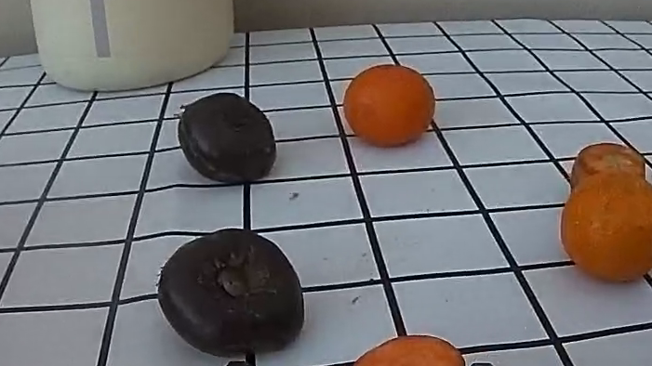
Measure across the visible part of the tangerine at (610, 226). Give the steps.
Actual size ≈ 3.9 cm
Edges: (599, 280), (623, 171)
Apparent size = √((623 - 599)² + (280 - 171)²) = 112 px
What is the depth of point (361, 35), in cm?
48.5
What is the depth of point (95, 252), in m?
0.253
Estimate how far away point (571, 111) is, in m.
0.366
